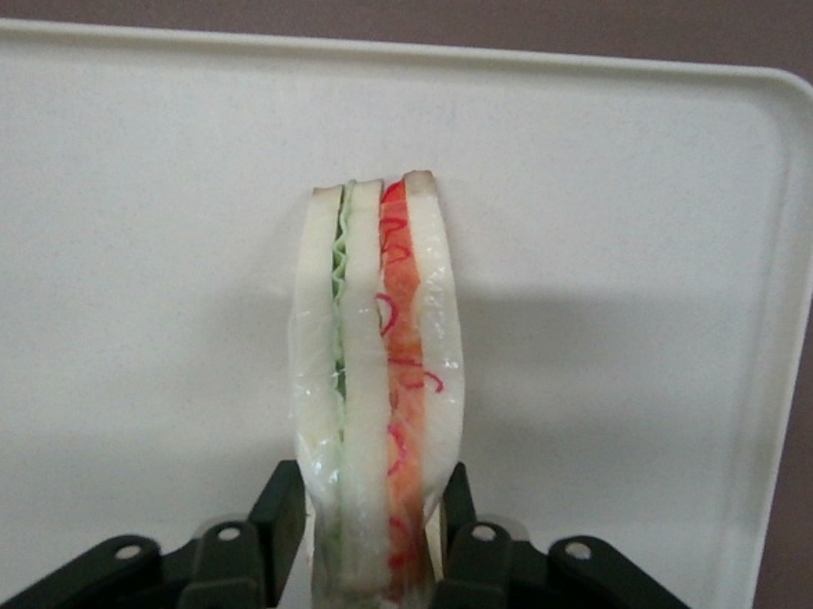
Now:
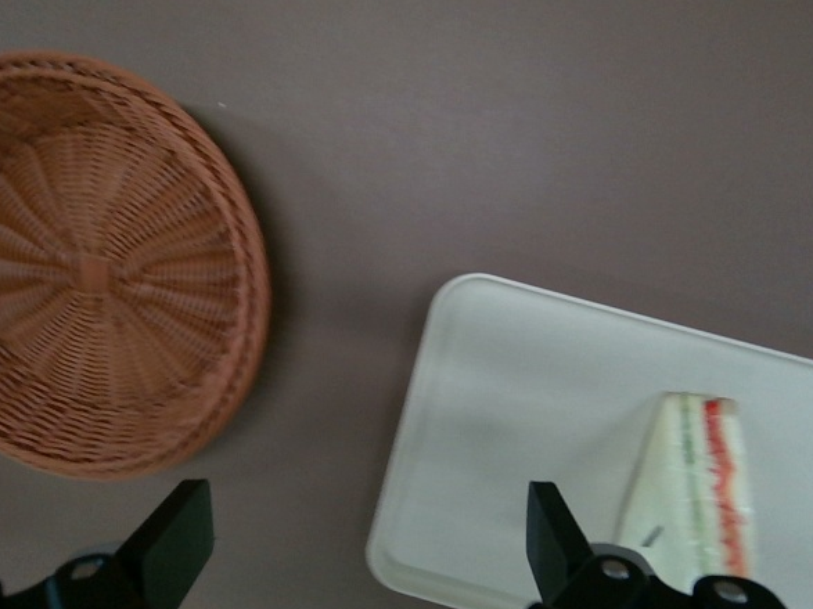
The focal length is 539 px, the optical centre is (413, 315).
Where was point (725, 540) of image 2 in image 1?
[394, 426]
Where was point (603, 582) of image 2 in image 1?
on the gripper
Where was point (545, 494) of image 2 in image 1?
on the gripper
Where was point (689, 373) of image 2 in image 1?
[343, 142]
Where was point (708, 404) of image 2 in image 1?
[388, 191]
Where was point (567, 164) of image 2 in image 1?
out of view
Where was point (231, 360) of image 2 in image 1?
out of view
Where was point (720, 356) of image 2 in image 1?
[391, 96]
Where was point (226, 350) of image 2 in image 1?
out of view
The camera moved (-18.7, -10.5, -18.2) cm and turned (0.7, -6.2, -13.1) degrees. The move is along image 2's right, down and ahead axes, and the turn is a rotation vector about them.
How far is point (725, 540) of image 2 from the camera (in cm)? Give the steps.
Same point in image 1: (394, 426)
Lens distortion: small
Without the rotation = (394, 426) rotated by (-0.7, 6.2, 13.1) degrees = (426, 432)
Disparity in x = 426 − 725 = -299 px
Pixels from centre = 426 − 413 = 13 px
Depth = (focal length × move right − pixels from centre × move ahead) ÷ disparity = (539 × (-18.7) − 13 × (-18.2)) ÷ (-299) = (-10079.3 − (-236.6)) ÷ (-299) = -9842.7 ÷ (-299) = 32.9 cm
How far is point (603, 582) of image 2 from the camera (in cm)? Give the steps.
Same point in image 1: it moves with the camera, so can't triangulate
Depth by eye ≈ 9.9 cm
